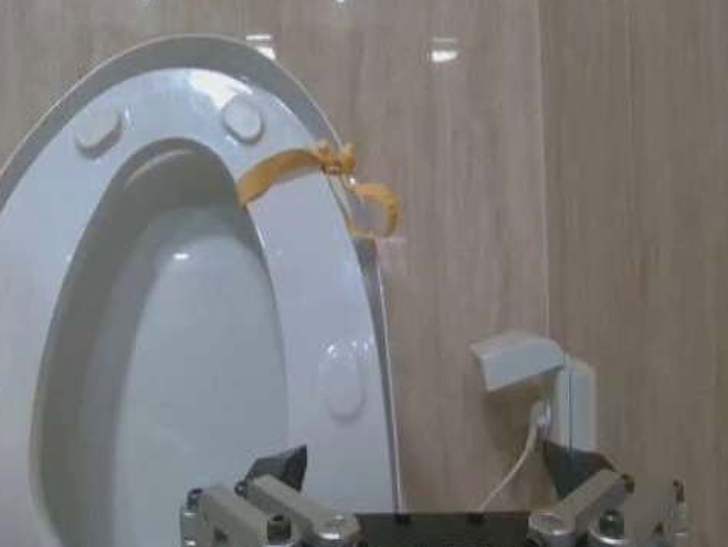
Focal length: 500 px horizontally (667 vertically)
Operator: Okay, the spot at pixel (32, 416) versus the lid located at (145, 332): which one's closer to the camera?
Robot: The spot at pixel (32, 416)
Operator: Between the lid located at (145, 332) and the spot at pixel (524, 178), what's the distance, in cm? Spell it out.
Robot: Fifty-three centimetres
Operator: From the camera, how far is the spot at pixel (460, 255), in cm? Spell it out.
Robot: Seventy-three centimetres
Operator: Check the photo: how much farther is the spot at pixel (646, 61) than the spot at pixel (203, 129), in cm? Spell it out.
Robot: Ten centimetres
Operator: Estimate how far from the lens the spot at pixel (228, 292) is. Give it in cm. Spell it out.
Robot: Fifty centimetres
